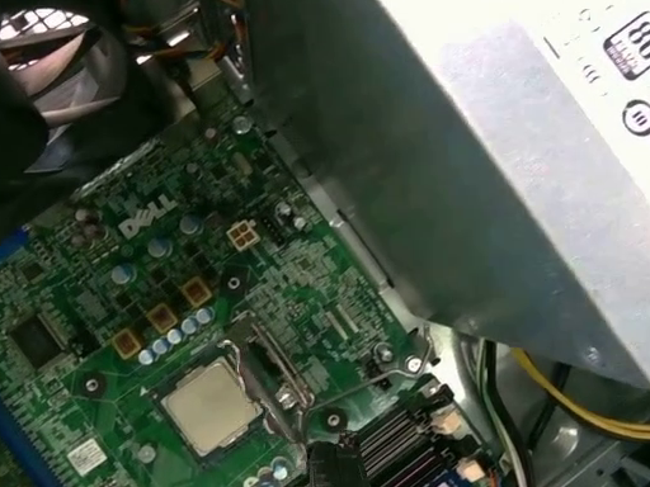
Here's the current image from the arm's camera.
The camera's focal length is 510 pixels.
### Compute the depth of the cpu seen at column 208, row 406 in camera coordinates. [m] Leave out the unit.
0.212

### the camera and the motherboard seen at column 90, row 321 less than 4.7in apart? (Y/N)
N

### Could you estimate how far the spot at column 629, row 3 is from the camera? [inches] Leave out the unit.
3.6

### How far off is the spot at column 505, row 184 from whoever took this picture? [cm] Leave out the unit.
8.9

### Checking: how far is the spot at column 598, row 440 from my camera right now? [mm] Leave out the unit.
245

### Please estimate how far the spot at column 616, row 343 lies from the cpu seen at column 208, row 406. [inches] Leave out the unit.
6.6

